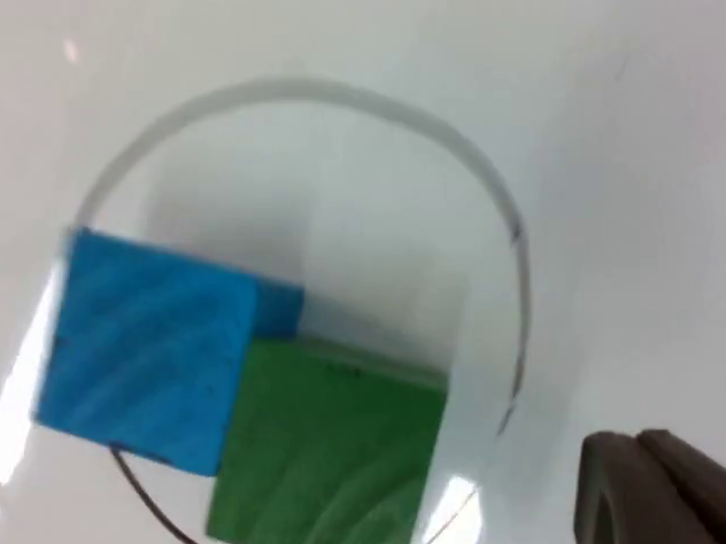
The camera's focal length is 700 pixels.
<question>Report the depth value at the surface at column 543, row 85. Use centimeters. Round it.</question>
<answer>Approx. 20 centimeters</answer>
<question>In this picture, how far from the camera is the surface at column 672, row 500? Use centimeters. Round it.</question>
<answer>Approx. 9 centimeters</answer>
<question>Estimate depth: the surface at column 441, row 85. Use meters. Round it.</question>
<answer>Approx. 0.21 meters</answer>
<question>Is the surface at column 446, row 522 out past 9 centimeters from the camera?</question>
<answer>Yes</answer>
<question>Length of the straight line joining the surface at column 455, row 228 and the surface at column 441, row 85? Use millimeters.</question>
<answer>Approx. 43 millimeters</answer>
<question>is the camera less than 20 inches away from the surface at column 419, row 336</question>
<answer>Yes</answer>
